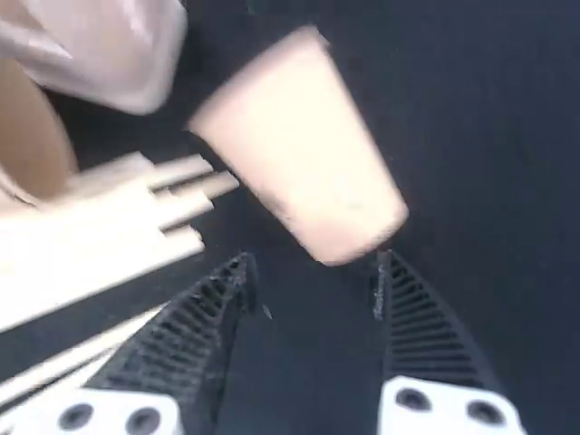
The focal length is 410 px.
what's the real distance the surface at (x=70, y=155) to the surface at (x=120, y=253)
59 mm.
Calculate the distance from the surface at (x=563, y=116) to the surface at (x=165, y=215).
250 mm.
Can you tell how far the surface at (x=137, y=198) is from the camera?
222 mm.
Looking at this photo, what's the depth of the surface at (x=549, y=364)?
248 mm.
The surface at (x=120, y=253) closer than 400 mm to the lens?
Yes.
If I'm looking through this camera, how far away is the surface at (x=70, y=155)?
219 mm.
